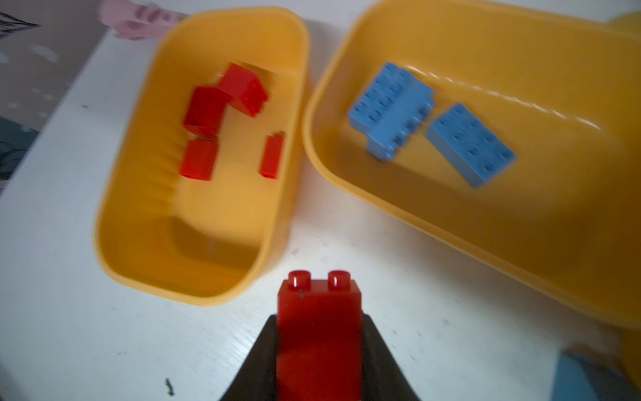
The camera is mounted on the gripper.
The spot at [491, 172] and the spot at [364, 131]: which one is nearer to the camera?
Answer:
the spot at [491, 172]
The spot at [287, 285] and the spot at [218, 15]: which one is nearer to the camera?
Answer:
the spot at [287, 285]
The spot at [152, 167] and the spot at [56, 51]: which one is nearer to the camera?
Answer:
the spot at [152, 167]
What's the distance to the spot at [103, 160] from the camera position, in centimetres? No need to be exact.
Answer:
~30 cm
